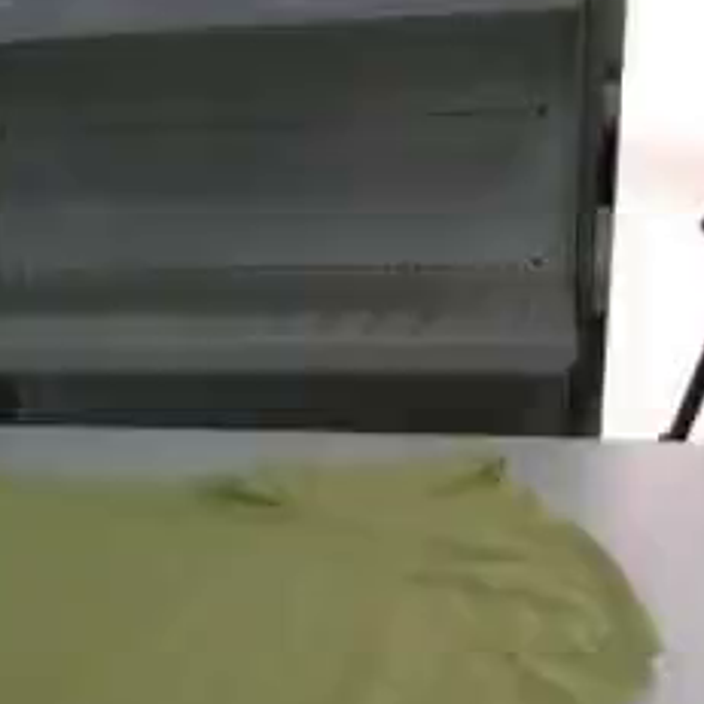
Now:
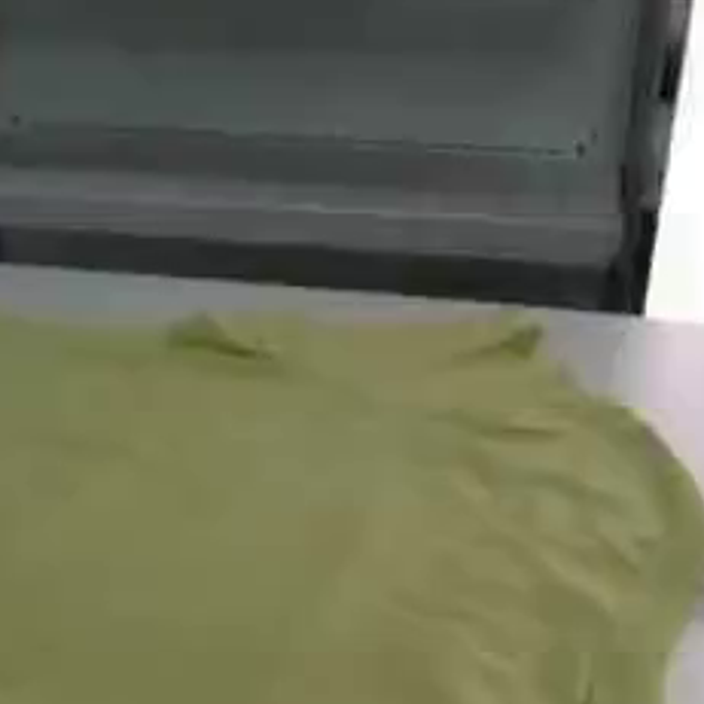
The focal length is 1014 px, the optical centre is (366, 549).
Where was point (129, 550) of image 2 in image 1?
[201, 675]
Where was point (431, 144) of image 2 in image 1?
[401, 266]
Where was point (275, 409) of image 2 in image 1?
[298, 547]
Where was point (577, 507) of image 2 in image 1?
[544, 615]
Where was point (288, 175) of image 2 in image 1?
[274, 306]
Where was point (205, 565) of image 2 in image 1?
[262, 683]
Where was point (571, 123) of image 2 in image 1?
[526, 240]
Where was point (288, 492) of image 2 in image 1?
[317, 618]
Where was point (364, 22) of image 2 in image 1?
[333, 165]
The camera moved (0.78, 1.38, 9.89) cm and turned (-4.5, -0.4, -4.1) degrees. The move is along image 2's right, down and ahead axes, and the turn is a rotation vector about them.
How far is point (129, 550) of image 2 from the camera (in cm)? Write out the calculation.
Same point in image 1: (201, 675)
Lens distortion: small
Without the rotation = (201, 675) rotated by (4.5, 0.4, 4.1) degrees = (204, 583)
Shift in x = 204 - 129 = 75 px
Pixels from centre = 204 - 366 = -162 px
Depth = (focal length * move right - pixels from centre * move ahead) / shift = (1014 * 0.78 - (-162) * 9.89) / 75 = (790.92 - (-1602.18)) / 75 = 2393.1 / 75 = 31.9 cm
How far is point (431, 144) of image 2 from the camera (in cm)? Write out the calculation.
Same point in image 1: (401, 266)
Lens distortion: small
Without the rotation = (401, 266) rotated by (4.5, 0.4, 4.1) degrees = (433, 182)
Shift in y = 182 - 144 = 38 px
Pixels from centre = 182 - 549 = -367 px
Depth = (focal length * move down - pixels from centre * move ahead) / shift = (1014 * 1.38 - (-367) * 9.89) / 38 = (1399.32 - (-3629.63)) / 38 = 5028.95 / 38 = 132.3 cm
